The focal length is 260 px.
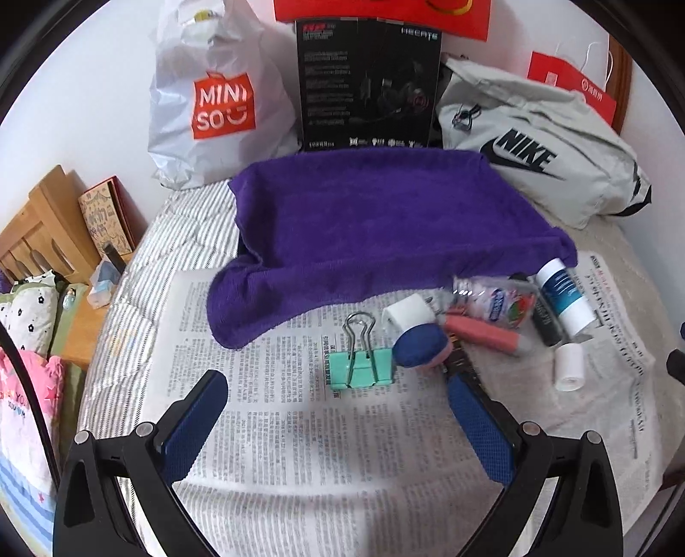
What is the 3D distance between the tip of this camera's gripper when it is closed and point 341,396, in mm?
50

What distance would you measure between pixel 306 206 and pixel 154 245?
203mm

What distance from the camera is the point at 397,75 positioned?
278mm

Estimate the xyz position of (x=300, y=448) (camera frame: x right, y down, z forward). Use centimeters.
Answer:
(-2.4, 9.6, 14.6)

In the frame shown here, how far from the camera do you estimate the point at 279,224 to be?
268 mm

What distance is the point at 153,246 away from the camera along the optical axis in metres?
0.271

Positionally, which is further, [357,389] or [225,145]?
[225,145]

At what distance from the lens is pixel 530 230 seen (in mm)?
247

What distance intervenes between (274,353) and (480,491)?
175 millimetres

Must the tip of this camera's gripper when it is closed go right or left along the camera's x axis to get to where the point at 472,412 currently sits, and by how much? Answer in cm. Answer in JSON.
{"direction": "right", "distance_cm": 5.0}

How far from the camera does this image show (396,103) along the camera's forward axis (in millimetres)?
319

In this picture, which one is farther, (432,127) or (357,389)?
(432,127)

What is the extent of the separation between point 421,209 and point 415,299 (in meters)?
0.147

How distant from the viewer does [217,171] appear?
12.81 inches

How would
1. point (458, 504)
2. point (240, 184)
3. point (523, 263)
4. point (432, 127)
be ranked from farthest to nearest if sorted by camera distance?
1. point (432, 127)
2. point (240, 184)
3. point (523, 263)
4. point (458, 504)

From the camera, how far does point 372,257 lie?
0.192 meters

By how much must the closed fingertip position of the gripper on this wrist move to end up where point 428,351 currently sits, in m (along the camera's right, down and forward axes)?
(0.055, -0.002, 0.022)

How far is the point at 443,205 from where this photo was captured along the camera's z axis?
287 mm

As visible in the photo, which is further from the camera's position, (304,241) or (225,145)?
(225,145)

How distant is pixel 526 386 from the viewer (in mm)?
161

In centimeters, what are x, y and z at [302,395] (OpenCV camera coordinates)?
(-2.5, 6.7, 17.0)

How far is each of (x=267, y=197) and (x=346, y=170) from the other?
11.2cm

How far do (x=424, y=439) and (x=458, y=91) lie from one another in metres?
0.457

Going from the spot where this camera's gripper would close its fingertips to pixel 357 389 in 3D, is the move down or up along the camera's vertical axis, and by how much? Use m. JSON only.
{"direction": "down", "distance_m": 0.028}

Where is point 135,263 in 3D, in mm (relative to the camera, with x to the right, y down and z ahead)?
(-255, -43, 255)

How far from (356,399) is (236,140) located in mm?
339

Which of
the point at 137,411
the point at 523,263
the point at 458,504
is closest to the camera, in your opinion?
the point at 458,504
